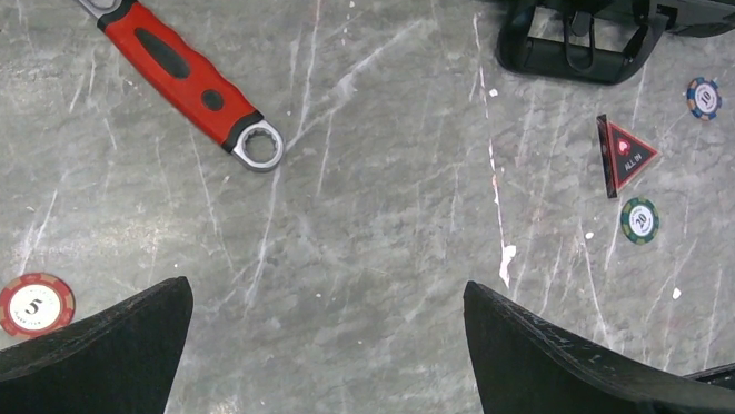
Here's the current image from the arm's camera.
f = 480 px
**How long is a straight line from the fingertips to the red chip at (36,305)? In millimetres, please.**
218 mm.

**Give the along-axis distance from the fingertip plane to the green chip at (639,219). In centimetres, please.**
19.1 cm.

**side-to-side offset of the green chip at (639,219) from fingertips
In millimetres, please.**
258 mm to the right.

